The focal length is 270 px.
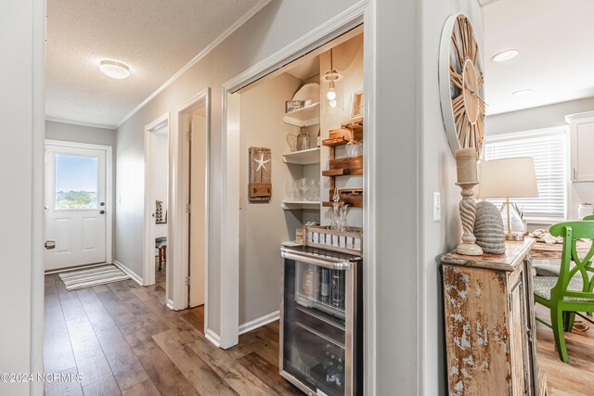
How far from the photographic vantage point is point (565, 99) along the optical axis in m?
3.74

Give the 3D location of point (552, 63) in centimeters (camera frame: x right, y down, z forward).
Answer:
(262, -138, 279)

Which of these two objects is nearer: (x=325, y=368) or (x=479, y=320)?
(x=479, y=320)

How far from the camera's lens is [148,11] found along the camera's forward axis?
2004 mm

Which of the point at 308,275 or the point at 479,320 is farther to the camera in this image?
the point at 308,275

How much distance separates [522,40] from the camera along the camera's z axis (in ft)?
7.80

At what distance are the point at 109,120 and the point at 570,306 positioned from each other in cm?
636

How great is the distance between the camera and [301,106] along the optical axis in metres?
2.77

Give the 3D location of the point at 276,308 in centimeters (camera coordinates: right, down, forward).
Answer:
(-22, 115, 282)

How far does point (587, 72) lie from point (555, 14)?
1517 mm

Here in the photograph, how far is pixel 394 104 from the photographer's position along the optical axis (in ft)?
3.93

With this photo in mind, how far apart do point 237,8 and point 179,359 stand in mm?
2696

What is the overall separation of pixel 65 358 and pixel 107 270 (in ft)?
9.55

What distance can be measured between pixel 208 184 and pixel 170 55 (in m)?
1.35

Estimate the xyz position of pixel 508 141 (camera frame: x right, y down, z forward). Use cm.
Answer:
(336, -90, 432)

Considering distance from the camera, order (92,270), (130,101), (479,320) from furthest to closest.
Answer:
(92,270) > (130,101) > (479,320)

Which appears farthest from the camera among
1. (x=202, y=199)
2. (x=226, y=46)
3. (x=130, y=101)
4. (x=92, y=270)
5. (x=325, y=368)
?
(x=92, y=270)

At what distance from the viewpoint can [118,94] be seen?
3.63 m

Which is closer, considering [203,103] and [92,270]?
[203,103]

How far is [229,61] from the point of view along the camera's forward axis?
90.6 inches

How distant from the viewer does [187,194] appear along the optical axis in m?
3.10

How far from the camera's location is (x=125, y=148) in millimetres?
4652

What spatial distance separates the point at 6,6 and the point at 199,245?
282 cm
